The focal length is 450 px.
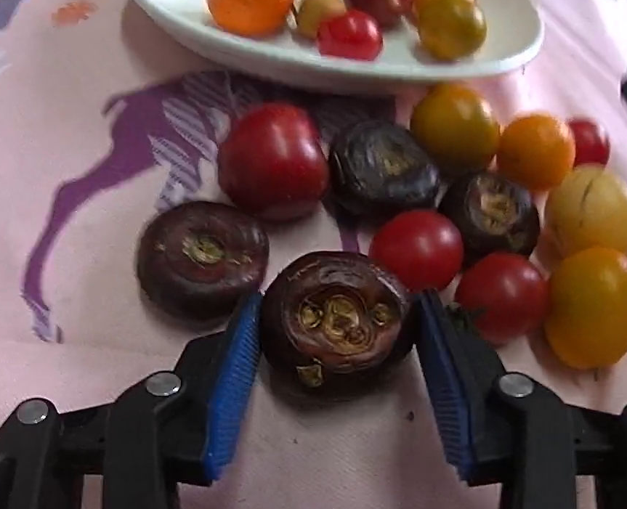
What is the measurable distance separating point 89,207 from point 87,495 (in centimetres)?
10.3

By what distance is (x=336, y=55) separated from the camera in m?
0.18

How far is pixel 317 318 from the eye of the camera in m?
0.11

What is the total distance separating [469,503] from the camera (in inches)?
4.35

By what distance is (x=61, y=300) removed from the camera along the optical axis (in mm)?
134

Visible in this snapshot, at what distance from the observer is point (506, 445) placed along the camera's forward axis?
69 millimetres

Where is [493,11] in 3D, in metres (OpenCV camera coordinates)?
(0.119, -0.157, 0.246)

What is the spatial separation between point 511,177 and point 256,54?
11.3 cm

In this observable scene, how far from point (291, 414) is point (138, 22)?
0.22 m

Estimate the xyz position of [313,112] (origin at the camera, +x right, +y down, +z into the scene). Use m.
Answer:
(0.000, -0.063, 0.192)

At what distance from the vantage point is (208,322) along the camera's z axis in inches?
5.37

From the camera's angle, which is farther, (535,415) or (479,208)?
(479,208)

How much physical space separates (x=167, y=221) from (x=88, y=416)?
2.71 inches

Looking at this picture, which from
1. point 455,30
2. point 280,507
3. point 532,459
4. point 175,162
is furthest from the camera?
point 455,30

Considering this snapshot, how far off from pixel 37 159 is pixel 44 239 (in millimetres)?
43

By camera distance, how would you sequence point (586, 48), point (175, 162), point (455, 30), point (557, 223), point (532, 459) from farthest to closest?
1. point (586, 48)
2. point (455, 30)
3. point (175, 162)
4. point (557, 223)
5. point (532, 459)

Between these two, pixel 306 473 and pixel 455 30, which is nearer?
pixel 306 473

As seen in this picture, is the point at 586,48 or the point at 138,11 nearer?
the point at 138,11

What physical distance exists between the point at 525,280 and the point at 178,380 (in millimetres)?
101

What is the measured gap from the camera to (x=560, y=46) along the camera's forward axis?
25.9cm

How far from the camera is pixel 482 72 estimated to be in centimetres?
16.9

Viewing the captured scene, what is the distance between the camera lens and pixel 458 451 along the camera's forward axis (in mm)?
75

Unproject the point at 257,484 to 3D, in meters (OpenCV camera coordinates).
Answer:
(-0.016, 0.064, 0.111)
